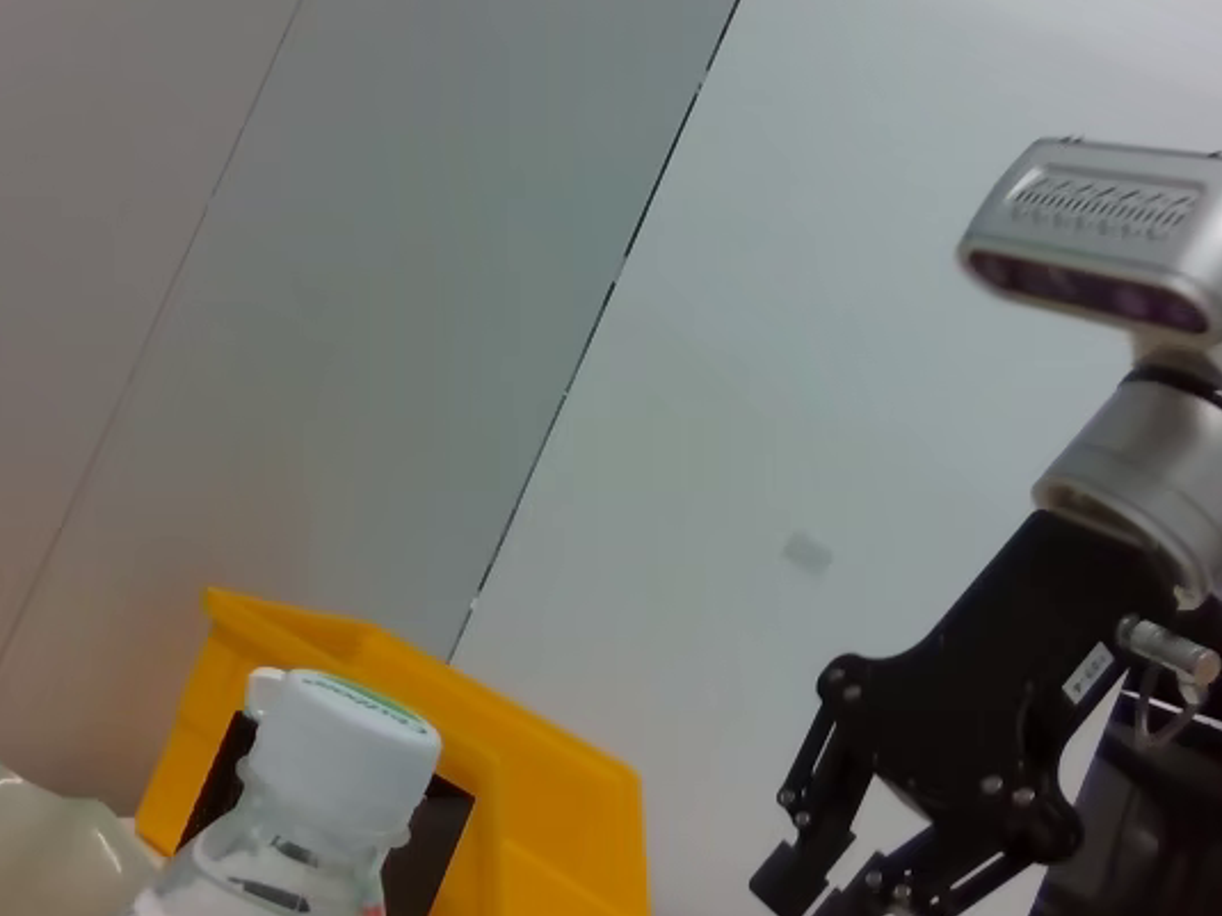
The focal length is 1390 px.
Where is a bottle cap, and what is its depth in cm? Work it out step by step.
Location: (346, 757)
Endpoints: (260, 723), (426, 789)
Size in the image = √((426 - 260)² + (789 - 723)²) = 179 px
Actual size ≈ 3.1 cm
Depth = focal length × actual size / size in the image = 1390 × 3.1 / 179 = 24.1 cm
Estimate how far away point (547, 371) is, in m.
0.95
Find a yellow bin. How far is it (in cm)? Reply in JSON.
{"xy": [549, 860], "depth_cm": 67.1}
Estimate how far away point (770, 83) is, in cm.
98.0
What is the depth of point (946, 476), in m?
0.89
